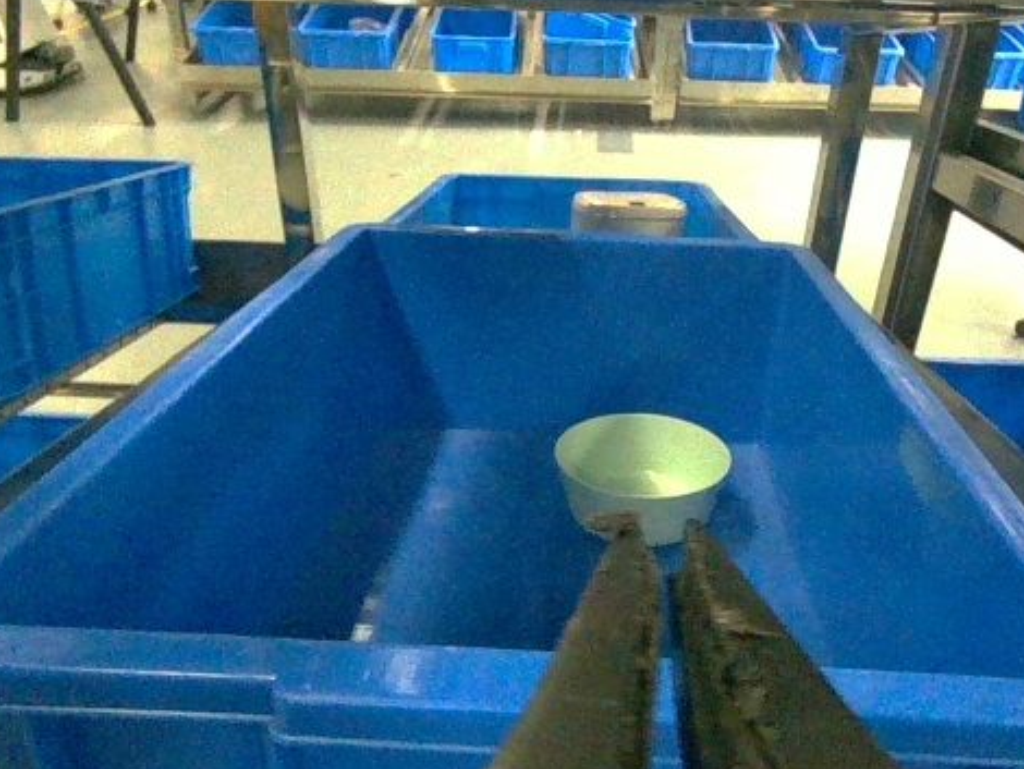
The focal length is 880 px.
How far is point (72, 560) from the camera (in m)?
0.296
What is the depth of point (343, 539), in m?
0.572
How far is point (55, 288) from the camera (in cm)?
82.1
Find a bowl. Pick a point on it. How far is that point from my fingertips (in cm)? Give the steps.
Where the fingertips would meet: at (662, 544), depth ~ 10.1 cm
Bowl: at (654, 467), depth ~ 65.1 cm
Forward = object depth - fingertip depth = 65.1 - 10.1 = 55.0 cm
Right of the fingertips ~ 4.3 cm
Down from the fingertips ~ 6.7 cm
Straight-line distance = sqrt(forward**2 + right**2 + down**2) = sqrt(55.0**2 + 4.3**2 + 6.7**2) = 55.6 cm
